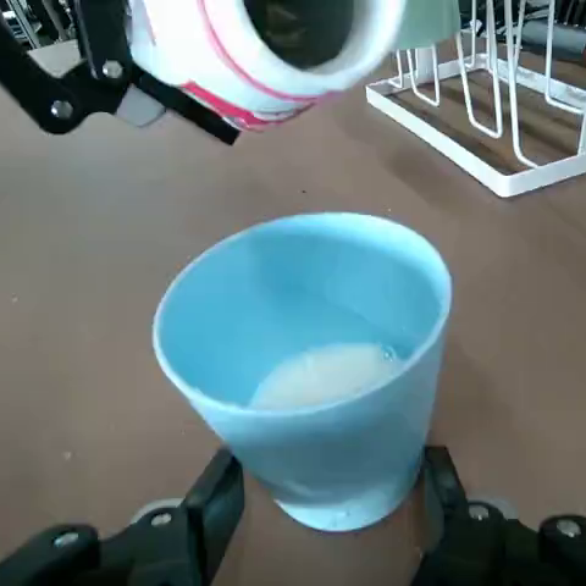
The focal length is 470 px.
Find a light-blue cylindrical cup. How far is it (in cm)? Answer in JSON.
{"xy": [292, 286], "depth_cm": 16.0}
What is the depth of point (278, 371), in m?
0.17
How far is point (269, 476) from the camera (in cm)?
12.6
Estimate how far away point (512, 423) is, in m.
0.18
